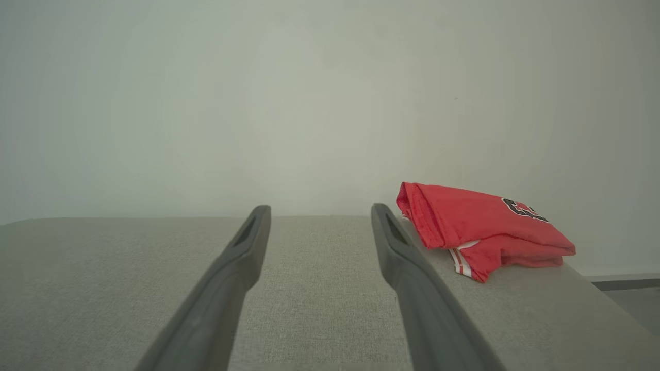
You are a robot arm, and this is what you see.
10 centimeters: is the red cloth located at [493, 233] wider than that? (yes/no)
yes
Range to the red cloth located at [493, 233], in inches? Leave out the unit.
13.0
